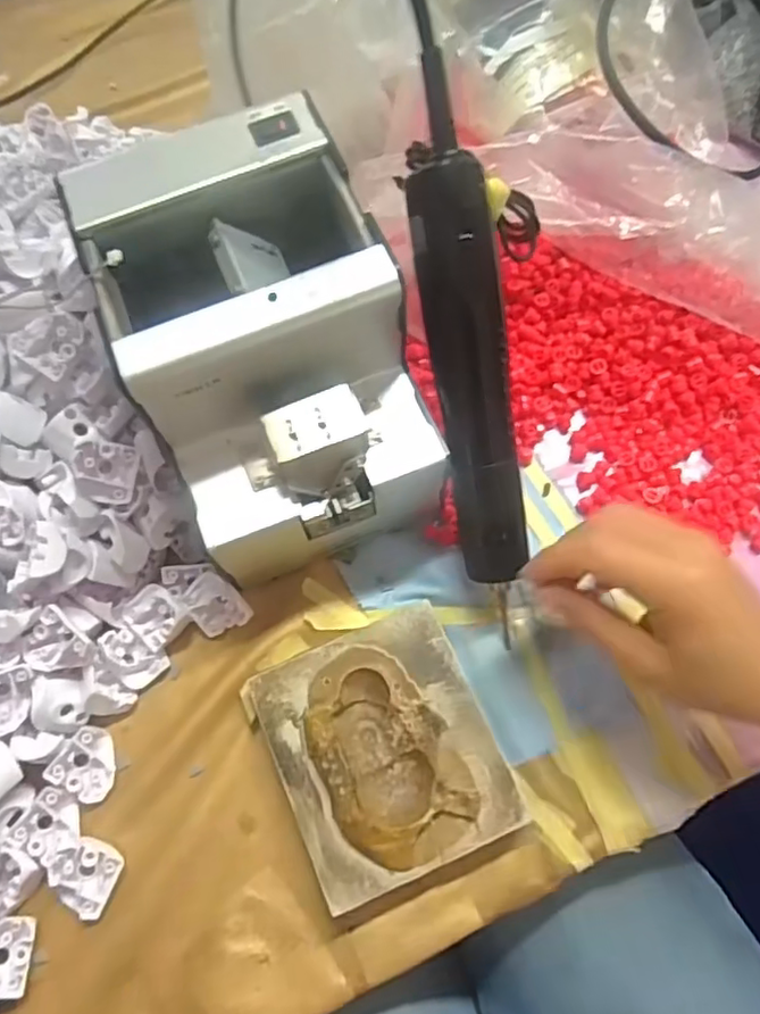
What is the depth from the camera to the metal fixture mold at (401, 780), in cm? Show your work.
Opposite edges: (313, 647), (422, 878)
Real span parallel to the image plane ~ 12.7 cm
Span in the image = sqrt((422 - 313)**2 + (878 - 647)**2) = 255 px
Focal length ~ 700 px
Distance = focal length * real span / span in the image = 700 * 12.7 / 255 = 34.9 cm
